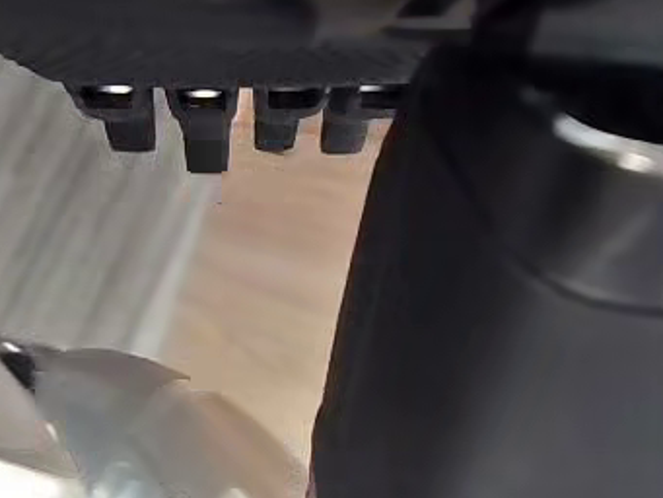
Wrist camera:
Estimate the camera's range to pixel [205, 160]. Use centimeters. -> I'd say 15.0 centimeters.
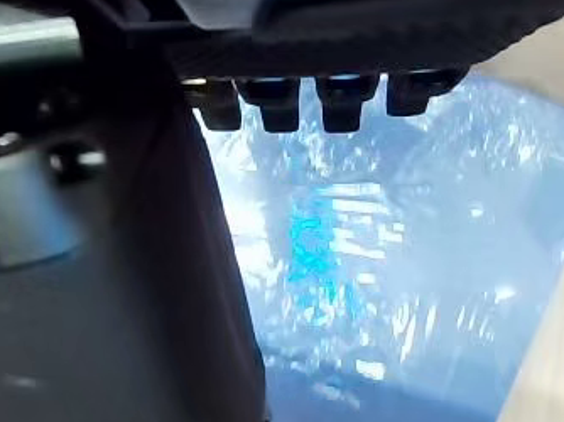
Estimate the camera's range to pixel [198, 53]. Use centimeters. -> I'd say 6.7 centimeters.
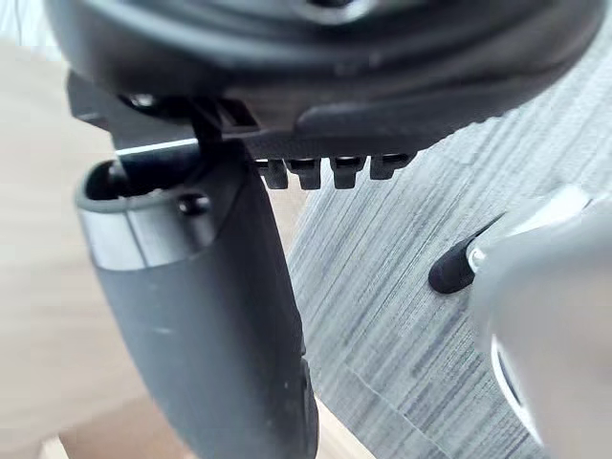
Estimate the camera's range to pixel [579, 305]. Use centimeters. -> I'd say 14.8 centimeters.
